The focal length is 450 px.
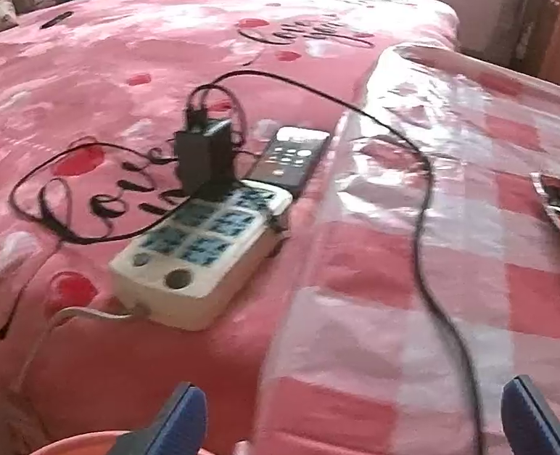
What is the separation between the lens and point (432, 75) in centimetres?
46.2

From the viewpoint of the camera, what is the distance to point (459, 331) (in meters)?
0.209

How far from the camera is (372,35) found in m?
0.912

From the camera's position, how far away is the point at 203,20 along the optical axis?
1002 mm

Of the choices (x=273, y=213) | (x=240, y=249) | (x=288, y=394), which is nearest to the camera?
(x=288, y=394)

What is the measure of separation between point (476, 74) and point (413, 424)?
0.444 metres

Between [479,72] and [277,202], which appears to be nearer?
[277,202]

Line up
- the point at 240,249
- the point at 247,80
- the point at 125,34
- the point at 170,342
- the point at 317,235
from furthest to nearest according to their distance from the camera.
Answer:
the point at 125,34
the point at 247,80
the point at 240,249
the point at 170,342
the point at 317,235

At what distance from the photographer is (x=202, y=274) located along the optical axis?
319 millimetres

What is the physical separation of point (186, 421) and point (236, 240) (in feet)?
0.833

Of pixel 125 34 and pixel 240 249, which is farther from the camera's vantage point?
pixel 125 34

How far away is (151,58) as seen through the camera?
0.805 m

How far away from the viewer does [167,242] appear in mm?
355

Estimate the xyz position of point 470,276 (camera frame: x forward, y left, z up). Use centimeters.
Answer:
(23.8, -10.9, -2.8)

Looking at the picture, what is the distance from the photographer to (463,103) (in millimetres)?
416

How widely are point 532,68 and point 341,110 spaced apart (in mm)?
1894

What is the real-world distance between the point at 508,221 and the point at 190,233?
247mm

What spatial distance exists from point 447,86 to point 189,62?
502 mm

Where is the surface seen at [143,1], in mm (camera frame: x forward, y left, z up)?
(1273, 464, 731)

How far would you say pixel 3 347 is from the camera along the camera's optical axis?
0.340 m

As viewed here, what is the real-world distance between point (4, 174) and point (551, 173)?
2.063 feet

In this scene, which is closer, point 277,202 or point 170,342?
point 170,342

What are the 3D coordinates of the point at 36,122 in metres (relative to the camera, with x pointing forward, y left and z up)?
(0.631, 0.398, 0.174)
